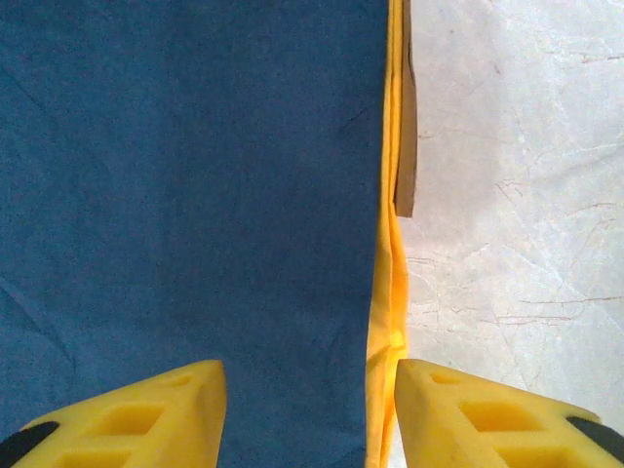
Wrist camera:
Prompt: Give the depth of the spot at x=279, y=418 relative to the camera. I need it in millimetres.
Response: 110 mm, roughly.

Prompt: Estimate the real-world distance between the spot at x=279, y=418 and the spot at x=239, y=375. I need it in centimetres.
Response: roughly 1.7 cm

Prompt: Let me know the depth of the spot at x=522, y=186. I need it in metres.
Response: Around 0.142 m.

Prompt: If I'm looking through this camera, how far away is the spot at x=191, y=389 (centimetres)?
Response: The depth is 7.4 cm.

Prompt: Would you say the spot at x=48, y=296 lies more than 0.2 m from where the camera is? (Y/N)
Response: N.

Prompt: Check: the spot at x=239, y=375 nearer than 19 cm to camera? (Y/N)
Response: Y.

